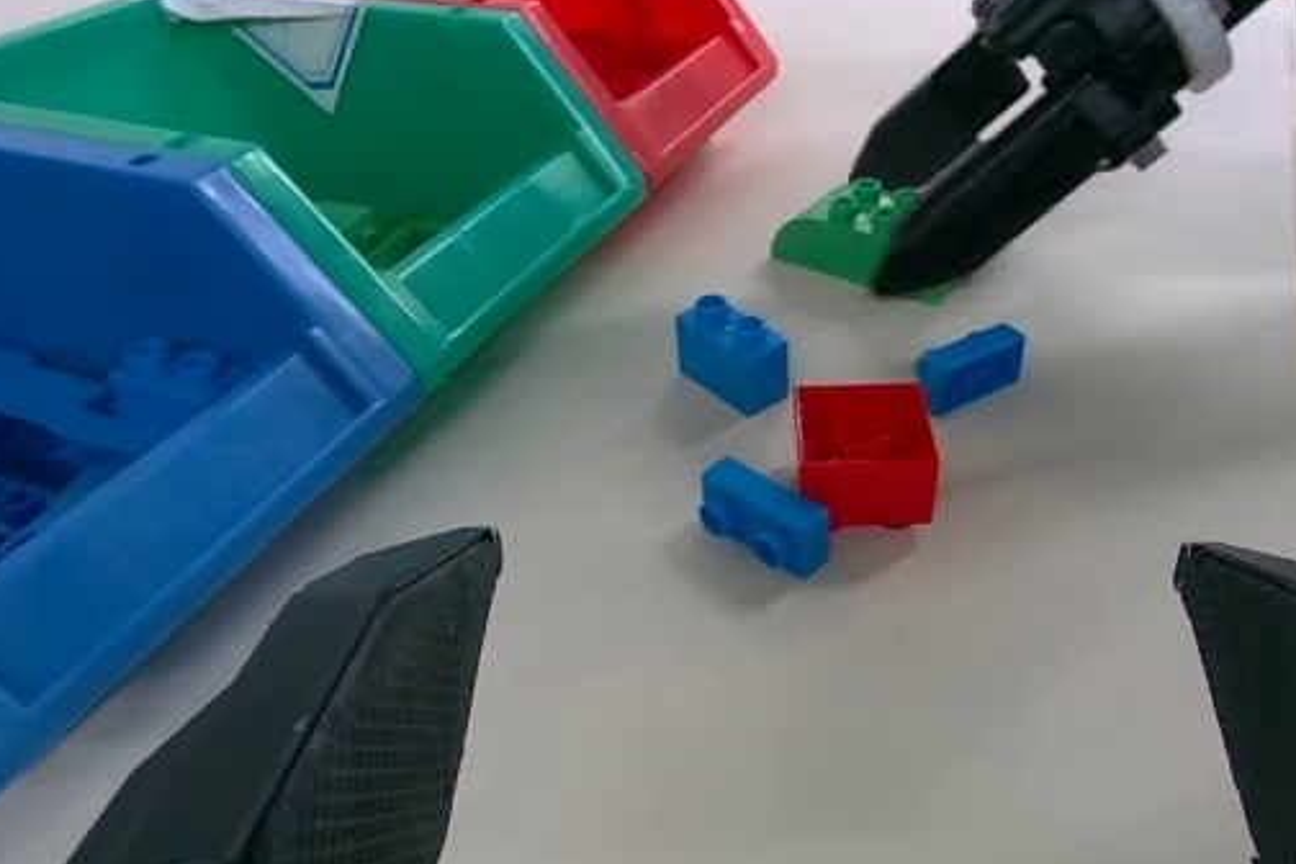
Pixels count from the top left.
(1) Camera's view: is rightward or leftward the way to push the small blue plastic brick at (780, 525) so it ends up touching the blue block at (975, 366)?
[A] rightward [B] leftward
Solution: A
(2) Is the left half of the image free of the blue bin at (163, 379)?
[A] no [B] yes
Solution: A
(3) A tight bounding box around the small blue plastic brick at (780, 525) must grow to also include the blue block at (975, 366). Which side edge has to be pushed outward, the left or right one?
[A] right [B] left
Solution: A
